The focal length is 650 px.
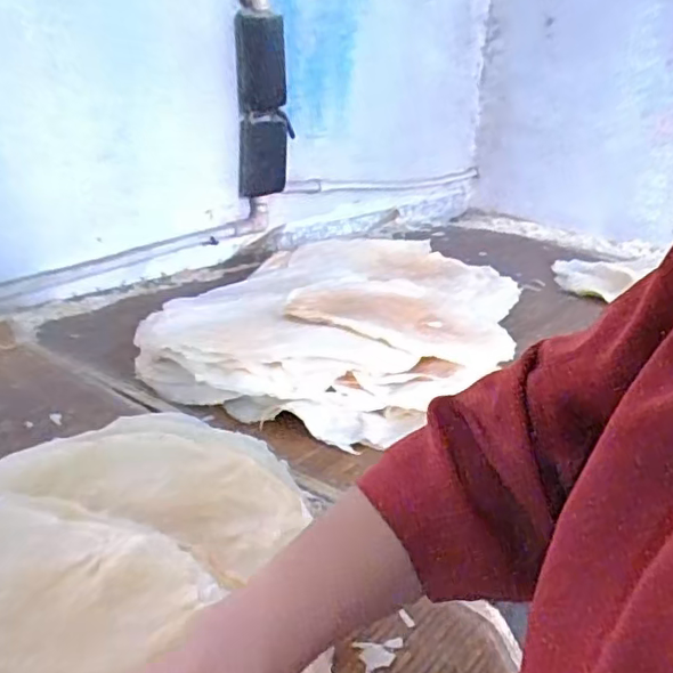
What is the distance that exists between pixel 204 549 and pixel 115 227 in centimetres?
83.8

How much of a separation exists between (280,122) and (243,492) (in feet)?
3.353

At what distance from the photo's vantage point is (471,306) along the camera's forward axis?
112.1cm

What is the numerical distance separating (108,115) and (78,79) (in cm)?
9.1

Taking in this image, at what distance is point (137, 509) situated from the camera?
1.906 ft

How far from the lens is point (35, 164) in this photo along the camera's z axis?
1067 mm

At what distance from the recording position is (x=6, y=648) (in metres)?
0.407

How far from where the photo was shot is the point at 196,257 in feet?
4.459

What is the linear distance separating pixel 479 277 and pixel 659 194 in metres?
1.052

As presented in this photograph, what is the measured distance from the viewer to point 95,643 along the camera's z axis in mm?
411

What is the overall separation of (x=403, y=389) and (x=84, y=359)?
475 mm

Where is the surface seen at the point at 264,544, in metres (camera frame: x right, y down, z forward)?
(-0.063, 0.180, 0.560)

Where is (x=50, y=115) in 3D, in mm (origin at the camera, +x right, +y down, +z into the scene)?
(-457, -353, 1036)

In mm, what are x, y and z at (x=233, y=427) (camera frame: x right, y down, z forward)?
(-127, 112, 798)

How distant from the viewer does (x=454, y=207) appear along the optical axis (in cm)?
226.0

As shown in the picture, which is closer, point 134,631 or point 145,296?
point 134,631

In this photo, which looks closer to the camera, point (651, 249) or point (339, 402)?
point (339, 402)

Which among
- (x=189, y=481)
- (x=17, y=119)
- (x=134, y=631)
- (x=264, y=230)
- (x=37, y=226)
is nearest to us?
(x=134, y=631)

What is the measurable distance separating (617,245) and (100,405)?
165.9 centimetres

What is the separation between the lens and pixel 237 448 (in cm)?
65.5

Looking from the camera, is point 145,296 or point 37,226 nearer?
point 37,226

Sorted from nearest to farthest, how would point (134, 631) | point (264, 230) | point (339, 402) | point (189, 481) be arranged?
point (134, 631) < point (189, 481) < point (339, 402) < point (264, 230)

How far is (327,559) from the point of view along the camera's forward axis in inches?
12.59
